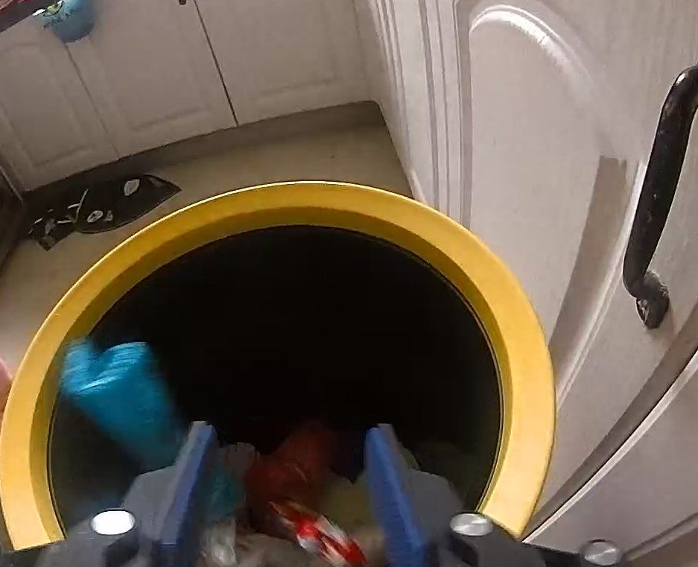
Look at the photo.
Compute the depth of point (311, 357) in camera coordinates.

Maybe 0.348 m.

Point (199, 98) closer than 2 m to the lens?

Yes

From this vantage point, how far off is point (547, 246)?

Looks like 0.281 m.

What's the camera depth reading for point (18, 52)?

Around 0.974 m.

the depth at point (239, 101)?

Close to 1.255 m.

How far is it from point (18, 52) over to point (199, 98)?

Just about 0.608 m.

i need the depth for point (1, 138)

It's about 1.166 m away.

Need depth of point (652, 427) from the camera.

0.164 m or so.

